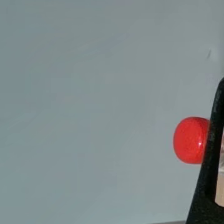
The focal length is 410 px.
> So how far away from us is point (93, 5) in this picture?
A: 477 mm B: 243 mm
A
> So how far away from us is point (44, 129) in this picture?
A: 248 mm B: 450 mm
B
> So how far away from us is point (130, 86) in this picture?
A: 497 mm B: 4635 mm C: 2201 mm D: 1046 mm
A
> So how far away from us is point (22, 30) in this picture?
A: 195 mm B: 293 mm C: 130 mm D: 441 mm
D
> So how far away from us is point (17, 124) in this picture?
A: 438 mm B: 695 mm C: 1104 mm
A
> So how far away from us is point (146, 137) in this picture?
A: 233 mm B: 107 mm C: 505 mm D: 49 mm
C
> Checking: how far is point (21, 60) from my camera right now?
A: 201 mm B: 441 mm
B
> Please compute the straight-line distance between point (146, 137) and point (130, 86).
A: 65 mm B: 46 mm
A
